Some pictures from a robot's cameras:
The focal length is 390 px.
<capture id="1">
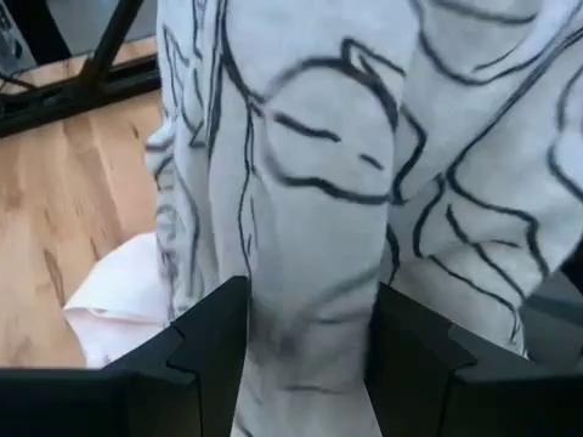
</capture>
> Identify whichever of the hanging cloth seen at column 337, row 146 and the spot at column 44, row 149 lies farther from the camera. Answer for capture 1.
The spot at column 44, row 149.
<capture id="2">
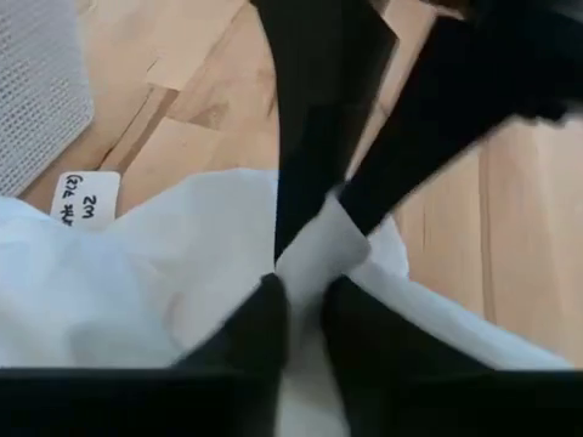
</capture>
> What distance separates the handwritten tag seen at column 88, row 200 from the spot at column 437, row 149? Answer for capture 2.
21.0 cm.
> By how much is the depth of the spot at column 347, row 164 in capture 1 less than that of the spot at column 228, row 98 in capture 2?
21.5 cm.
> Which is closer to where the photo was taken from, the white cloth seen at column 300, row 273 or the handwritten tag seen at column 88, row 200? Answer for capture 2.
The white cloth.
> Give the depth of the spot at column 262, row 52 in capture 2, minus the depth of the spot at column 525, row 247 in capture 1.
22.7 cm.
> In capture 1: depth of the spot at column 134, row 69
56.6 cm.
